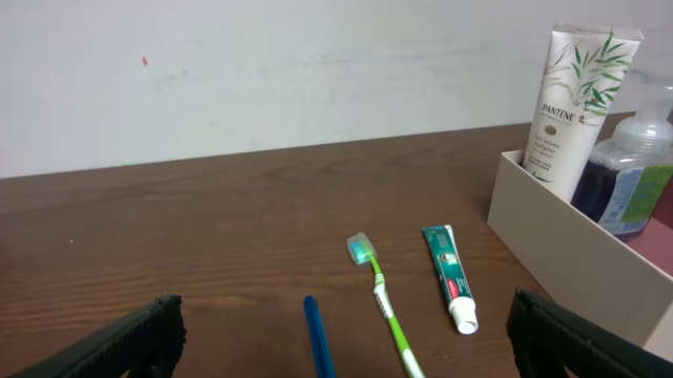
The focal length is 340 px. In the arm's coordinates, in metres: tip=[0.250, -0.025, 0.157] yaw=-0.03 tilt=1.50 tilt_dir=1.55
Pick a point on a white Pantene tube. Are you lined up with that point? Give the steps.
White Pantene tube: at (592, 50)
Spot straight below the gripper: below the image
Error right in the image ≈ 0.194 m
Error up in the image ≈ 0.214 m
Image right, in the arm's axes = (cos(yaw), sin(yaw)) = (cos(-0.03), sin(-0.03)) = (1.000, -0.030)
Image up, in the arm's axes = (-sin(yaw), cos(yaw)) = (0.030, 1.000)
Move = error right × image right + error up × image up = 0.194 × (1.000, -0.030) + 0.214 × (0.030, 1.000) = (0.200, 0.208) m
Goal = tip + move = (0.250, -0.025) + (0.200, 0.208) = (0.450, 0.183) m
Length of the move = √(0.200² + 0.208²) = 0.289 m
Lined up (within 0.02 m)? 0.289 ≥ 0.02, so no
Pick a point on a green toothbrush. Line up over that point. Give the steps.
Green toothbrush: at (361, 248)
Spot straight below the gripper: below the image
Error right in the image ≈ 0.018 m
Error up in the image ≈ 0.217 m
Image right, in the arm's axes = (cos(yaw), sin(yaw)) = (cos(-0.03), sin(-0.03)) = (1.000, -0.030)
Image up, in the arm's axes = (-sin(yaw), cos(yaw)) = (0.030, 1.000)
Move = error right × image right + error up × image up = 0.018 × (1.000, -0.030) + 0.217 × (0.030, 1.000) = (0.025, 0.216) m
Goal = tip + move = (0.250, -0.025) + (0.025, 0.216) = (0.275, 0.191) m
Length of the move = √(0.025² + 0.216²) = 0.217 m
Lined up to begin with (within 0.02 m)? 0.217 ≥ 0.02, so no
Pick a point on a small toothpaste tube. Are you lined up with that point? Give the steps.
Small toothpaste tube: at (437, 234)
Spot straight below the gripper: below the image
Error right in the image ≈ 0.100 m
Error up in the image ≈ 0.228 m
Image right, in the arm's axes = (cos(yaw), sin(yaw)) = (cos(-0.03), sin(-0.03)) = (1.000, -0.030)
Image up, in the arm's axes = (-sin(yaw), cos(yaw)) = (0.030, 1.000)
Move = error right × image right + error up × image up = 0.100 × (1.000, -0.030) + 0.228 × (0.030, 1.000) = (0.107, 0.225) m
Goal = tip + move = (0.250, -0.025) + (0.107, 0.225) = (0.357, 0.200) m
Length of the move = √(0.107² + 0.225²) = 0.249 m
Lined up (within 0.02 m)? 0.249 ≥ 0.02, so no
